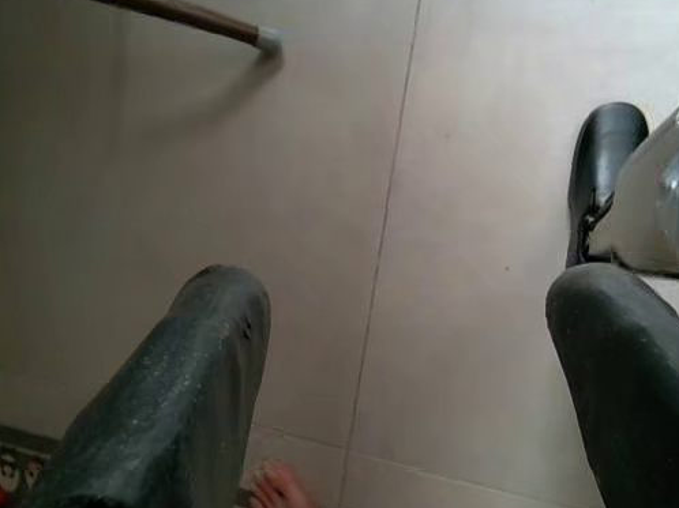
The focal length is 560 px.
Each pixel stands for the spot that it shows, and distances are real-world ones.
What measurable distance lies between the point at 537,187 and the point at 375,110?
8.13 inches

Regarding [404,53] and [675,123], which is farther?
[404,53]

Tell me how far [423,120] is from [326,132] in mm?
117

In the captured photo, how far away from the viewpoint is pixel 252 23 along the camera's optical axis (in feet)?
2.207

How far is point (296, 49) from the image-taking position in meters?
0.665

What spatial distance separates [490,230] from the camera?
0.630m

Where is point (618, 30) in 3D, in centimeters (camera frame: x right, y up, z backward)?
(29.6, 23.7, -57.2)

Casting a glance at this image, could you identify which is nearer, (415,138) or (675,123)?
(675,123)

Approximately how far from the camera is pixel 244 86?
2.253ft

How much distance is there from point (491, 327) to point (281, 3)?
455mm

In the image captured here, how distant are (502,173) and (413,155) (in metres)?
0.104

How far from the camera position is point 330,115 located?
0.666 meters

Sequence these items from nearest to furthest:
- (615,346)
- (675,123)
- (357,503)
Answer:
1. (615,346)
2. (675,123)
3. (357,503)

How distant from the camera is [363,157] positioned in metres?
0.662

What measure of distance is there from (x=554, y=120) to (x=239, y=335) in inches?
23.51

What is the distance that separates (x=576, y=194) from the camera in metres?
0.579

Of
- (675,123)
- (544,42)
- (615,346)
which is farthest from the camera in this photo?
(544,42)

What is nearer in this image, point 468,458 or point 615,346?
point 615,346

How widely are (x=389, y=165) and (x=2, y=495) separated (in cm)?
73.4

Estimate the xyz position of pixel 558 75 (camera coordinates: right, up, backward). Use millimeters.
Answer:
(239, 195, -593)

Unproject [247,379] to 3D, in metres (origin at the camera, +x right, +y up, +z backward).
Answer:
(-0.014, -0.020, -0.087)

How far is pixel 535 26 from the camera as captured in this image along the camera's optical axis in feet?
1.950

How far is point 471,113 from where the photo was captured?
0.623 m
